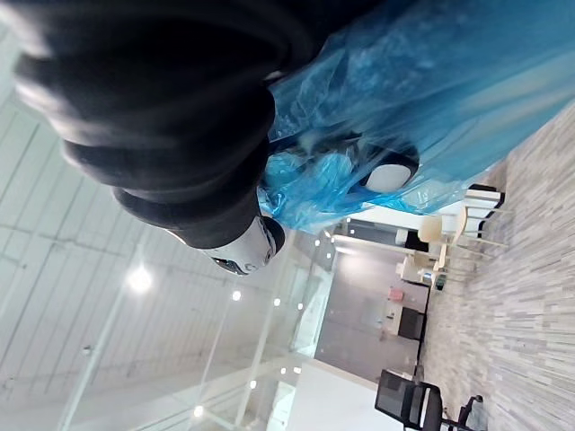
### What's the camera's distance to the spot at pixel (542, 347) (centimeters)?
About 158.5 centimeters.

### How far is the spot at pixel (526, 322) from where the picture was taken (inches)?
About 72.6 inches.

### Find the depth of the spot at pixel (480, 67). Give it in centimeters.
About 12.3 centimeters.

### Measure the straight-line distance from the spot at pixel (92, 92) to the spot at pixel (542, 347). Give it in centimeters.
About 233.3 centimeters.

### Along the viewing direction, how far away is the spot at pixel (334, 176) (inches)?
About 9.0 inches.

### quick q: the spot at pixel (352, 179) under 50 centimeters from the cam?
Yes.

